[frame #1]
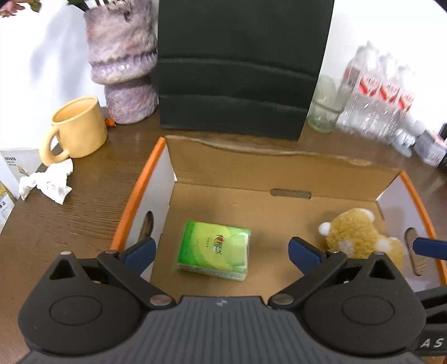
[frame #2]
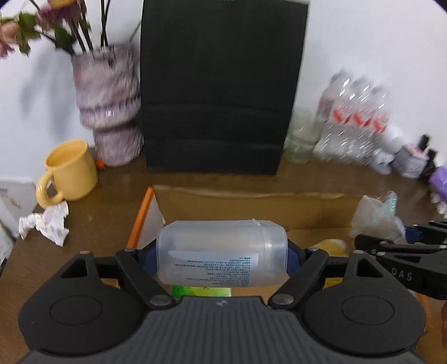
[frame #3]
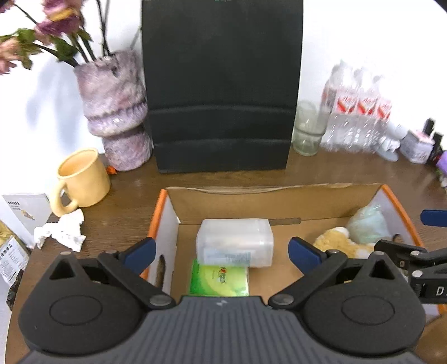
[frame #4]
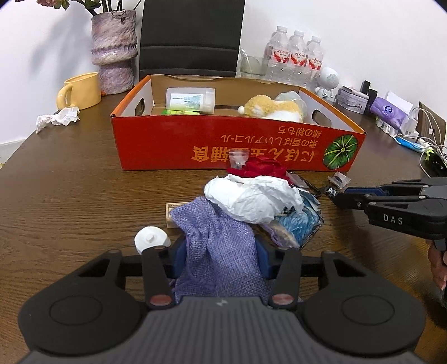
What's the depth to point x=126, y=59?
About 43.2 centimetres

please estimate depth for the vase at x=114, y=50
About 39.4 centimetres

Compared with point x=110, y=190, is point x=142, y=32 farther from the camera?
Yes

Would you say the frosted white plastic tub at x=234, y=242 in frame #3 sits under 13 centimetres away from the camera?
No

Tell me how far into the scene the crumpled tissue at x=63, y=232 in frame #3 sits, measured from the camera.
About 27.0 centimetres

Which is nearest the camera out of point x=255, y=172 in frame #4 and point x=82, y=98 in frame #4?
Point x=255, y=172 in frame #4

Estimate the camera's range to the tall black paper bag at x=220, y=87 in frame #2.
About 30.3 centimetres

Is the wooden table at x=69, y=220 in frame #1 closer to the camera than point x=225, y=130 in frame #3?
Yes

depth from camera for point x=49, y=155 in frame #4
About 25.0 centimetres

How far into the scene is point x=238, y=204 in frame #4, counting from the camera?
About 14.2 centimetres

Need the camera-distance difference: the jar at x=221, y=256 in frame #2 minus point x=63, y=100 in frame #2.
About -27.7 centimetres

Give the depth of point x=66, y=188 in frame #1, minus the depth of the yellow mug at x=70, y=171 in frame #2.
-3.9 centimetres

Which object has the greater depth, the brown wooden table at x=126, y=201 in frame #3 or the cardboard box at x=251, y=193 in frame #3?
The brown wooden table

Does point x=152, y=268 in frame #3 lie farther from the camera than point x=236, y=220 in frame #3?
No

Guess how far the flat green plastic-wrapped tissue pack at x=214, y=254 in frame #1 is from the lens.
About 18.8 centimetres

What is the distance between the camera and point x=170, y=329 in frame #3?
About 4.6 centimetres

